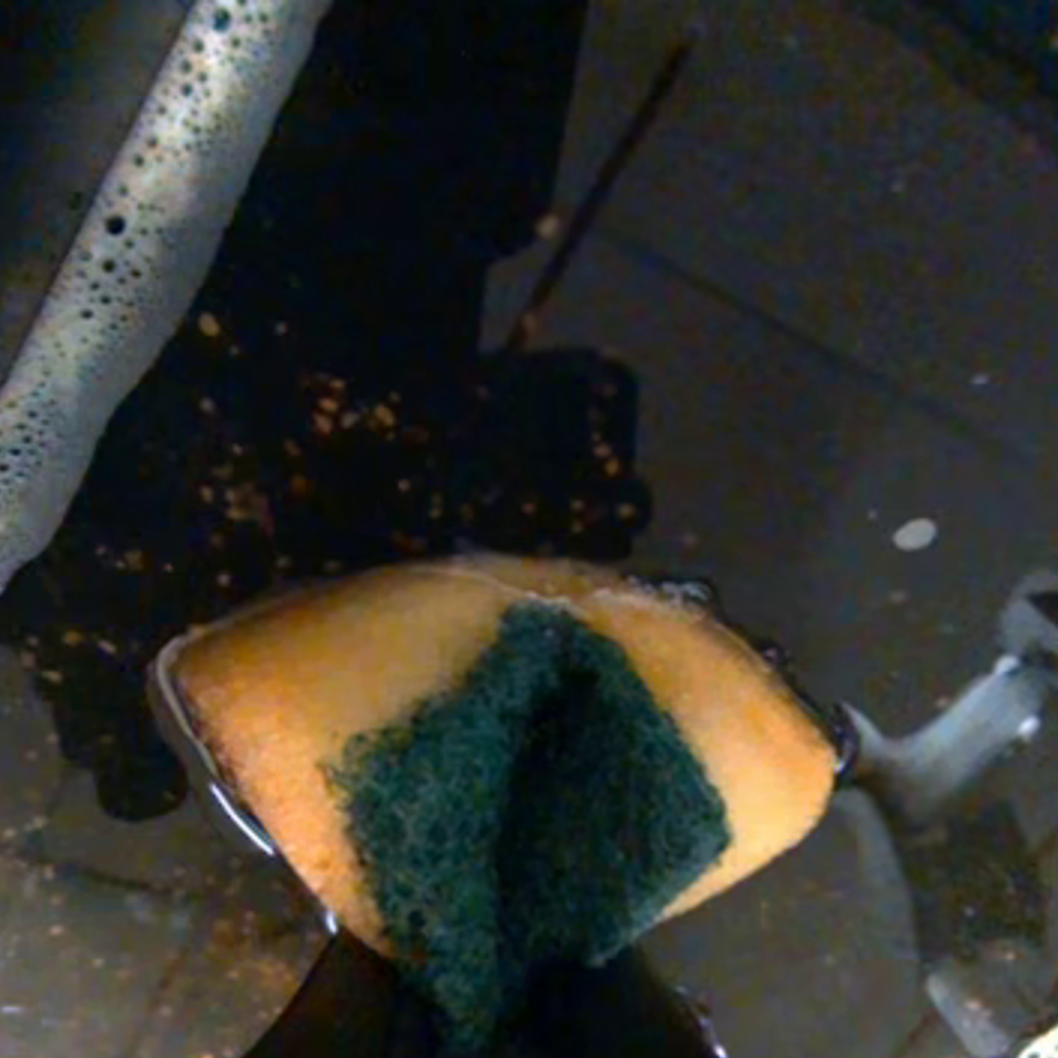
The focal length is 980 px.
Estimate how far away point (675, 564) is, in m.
0.084
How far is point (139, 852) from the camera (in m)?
0.088
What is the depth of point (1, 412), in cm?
7.1
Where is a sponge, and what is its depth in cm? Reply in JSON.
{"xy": [523, 759], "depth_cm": 7.6}
